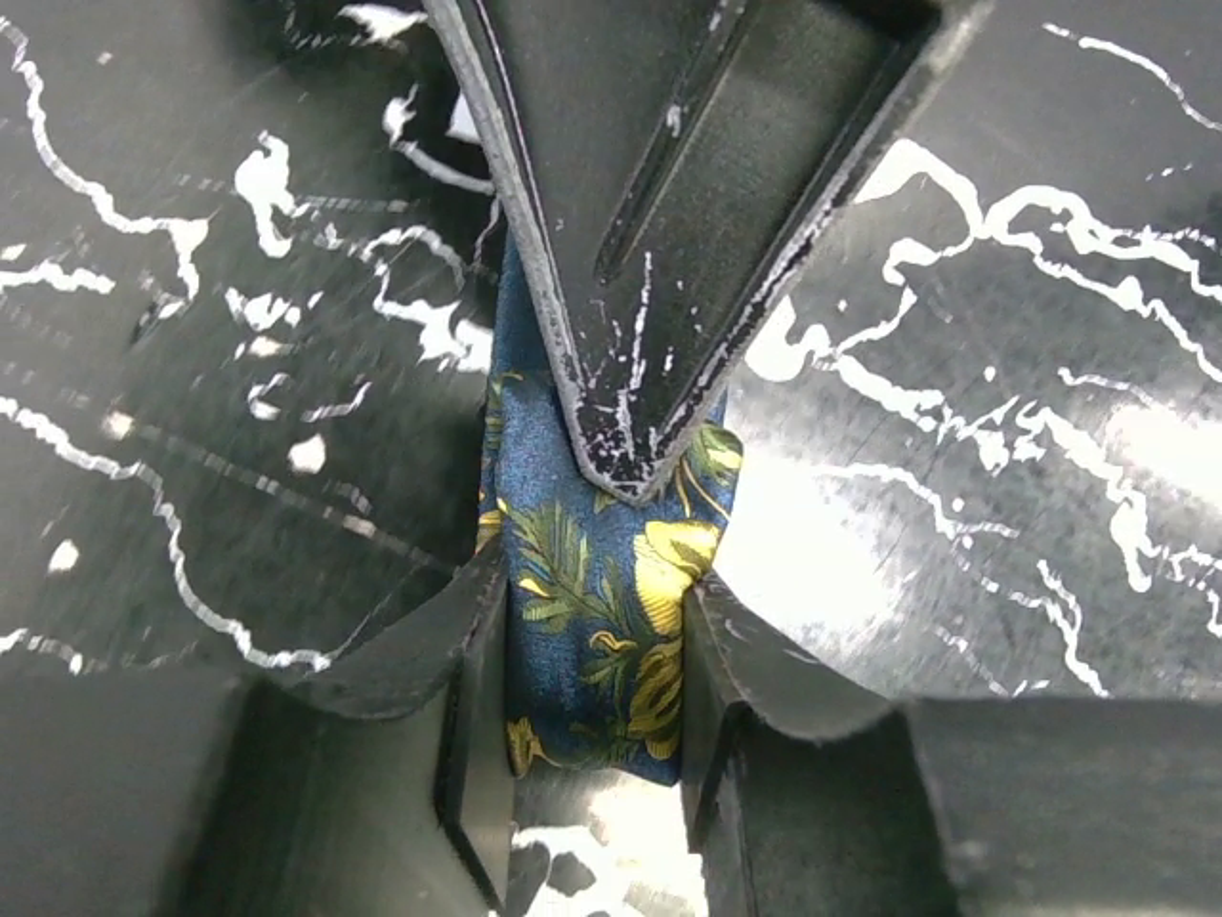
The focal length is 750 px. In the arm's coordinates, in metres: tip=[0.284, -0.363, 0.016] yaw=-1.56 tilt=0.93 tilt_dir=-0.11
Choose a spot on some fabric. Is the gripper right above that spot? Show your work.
Fabric: pixel (604, 568)
Where the gripper would land: (604, 562)
Gap right in the picture ≈ -0.005 m
Gap up in the picture ≈ 0.001 m
Picture right, in the arm's axes = (cos(yaw), sin(yaw)) = (cos(-1.56), sin(-1.56)) = (0.011, -1.000)
Picture up, in the arm's axes = (-sin(yaw), cos(yaw)) = (1.000, 0.011)
Move = gap right * picture right + gap up * picture up = -0.005 * (0.011, -1.000) + 0.001 * (1.000, 0.011) = (0.001, 0.005) m
Goal = tip + move = (0.284, -0.363) + (0.001, 0.005) = (0.285, -0.358) m
Distance to move = sqrt(0.001^2 + 0.005^2) = 0.005 m
Lined up (within 0.02 m)? 0.005 < 0.02, so yes
